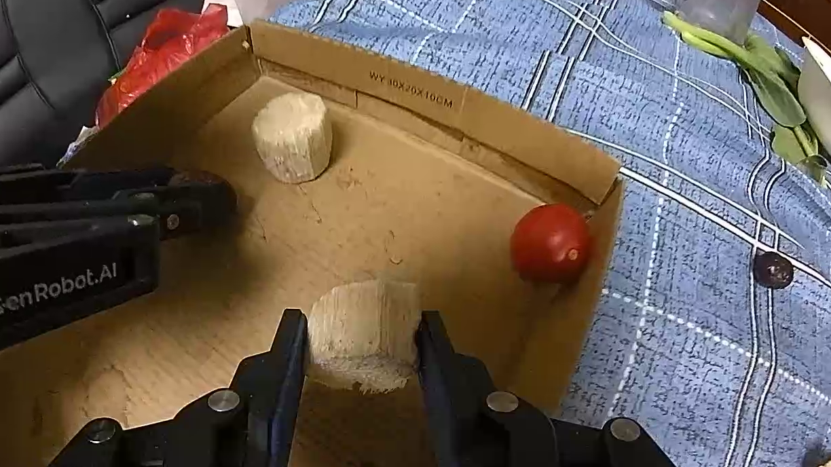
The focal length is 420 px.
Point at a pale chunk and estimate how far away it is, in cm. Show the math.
Location: (364, 332)
Edges: (309, 335), (414, 335)
Apparent size = 414 − 309 = 105 px
Real size ≈ 2.9 cm
Distance = focal length × real size / apparent size = 420 × 2.9 / 105 = 11.6 cm
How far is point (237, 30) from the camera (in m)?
0.206
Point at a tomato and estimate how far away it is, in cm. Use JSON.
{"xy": [550, 244], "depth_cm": 13.5}
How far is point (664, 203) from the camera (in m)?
0.170
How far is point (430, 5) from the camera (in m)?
0.268
